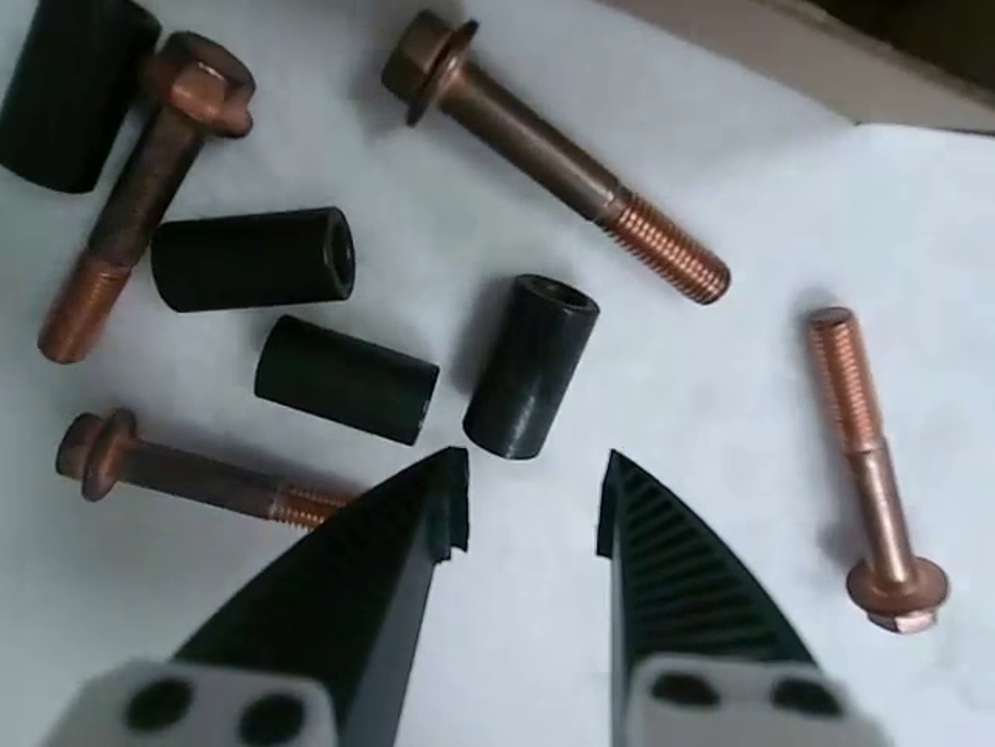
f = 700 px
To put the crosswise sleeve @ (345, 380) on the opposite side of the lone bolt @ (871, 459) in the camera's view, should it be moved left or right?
Right
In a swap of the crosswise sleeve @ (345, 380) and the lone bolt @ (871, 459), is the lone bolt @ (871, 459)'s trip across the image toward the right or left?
Left
